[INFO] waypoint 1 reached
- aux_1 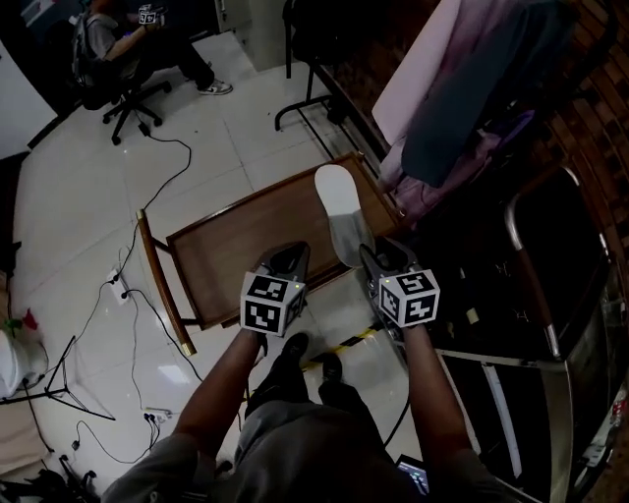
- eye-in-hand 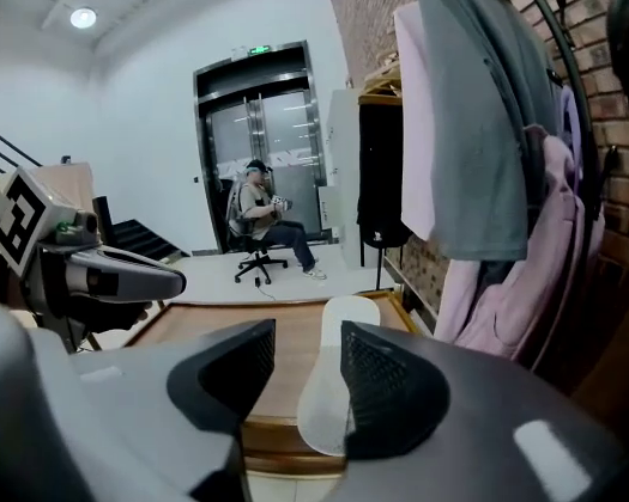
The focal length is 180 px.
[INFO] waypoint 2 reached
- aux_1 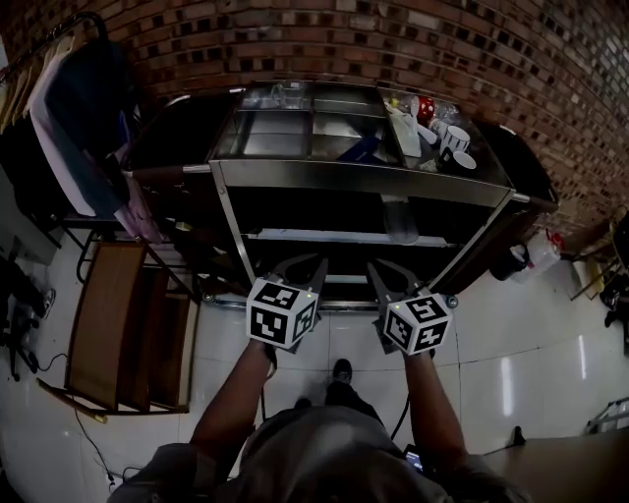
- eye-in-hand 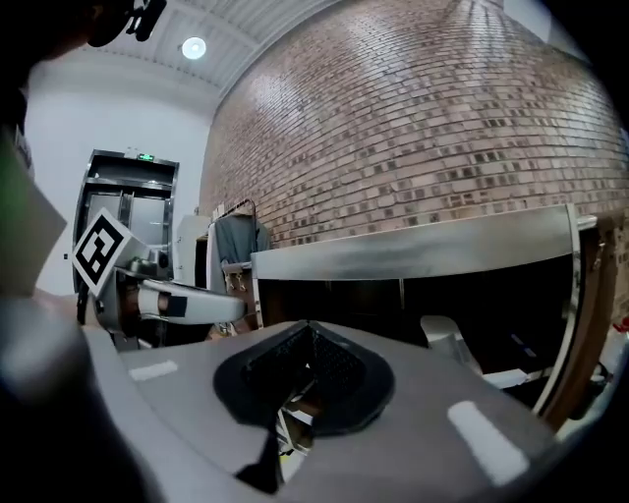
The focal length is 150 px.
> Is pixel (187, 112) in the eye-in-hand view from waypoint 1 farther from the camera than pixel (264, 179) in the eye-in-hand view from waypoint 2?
Yes
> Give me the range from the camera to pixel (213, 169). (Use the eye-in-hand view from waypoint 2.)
Roughly 2.14 m
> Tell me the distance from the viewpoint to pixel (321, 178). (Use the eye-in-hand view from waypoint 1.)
Roughly 2.65 m
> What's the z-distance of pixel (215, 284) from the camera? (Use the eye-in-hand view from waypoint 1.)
Roughly 2.04 m
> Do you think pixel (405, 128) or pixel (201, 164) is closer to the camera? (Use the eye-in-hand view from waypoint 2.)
Pixel (405, 128)
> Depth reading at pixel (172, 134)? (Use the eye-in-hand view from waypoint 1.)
Roughly 2.19 m
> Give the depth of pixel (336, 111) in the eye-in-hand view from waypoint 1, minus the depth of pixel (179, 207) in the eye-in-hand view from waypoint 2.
-0.98 m
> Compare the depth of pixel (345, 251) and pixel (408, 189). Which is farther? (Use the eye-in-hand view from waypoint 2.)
Pixel (408, 189)
